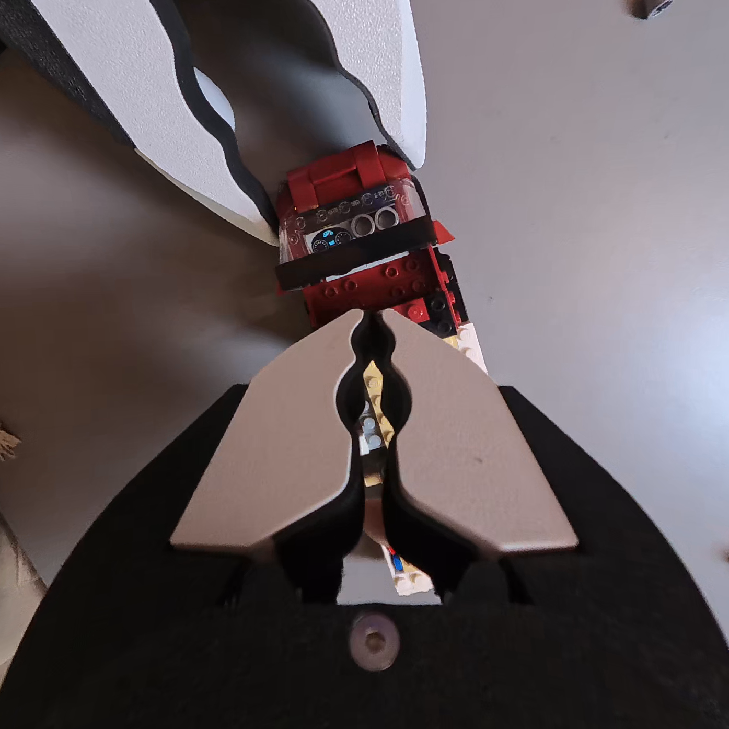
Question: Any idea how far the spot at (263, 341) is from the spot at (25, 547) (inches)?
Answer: 6.8 in

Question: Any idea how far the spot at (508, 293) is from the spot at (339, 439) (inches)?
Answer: 5.0 in

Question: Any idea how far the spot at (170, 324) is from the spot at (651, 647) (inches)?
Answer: 7.8 in

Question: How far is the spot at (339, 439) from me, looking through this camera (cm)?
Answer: 8.3 cm

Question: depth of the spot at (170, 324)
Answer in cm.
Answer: 19.7 cm

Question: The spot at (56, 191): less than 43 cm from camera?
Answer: Yes

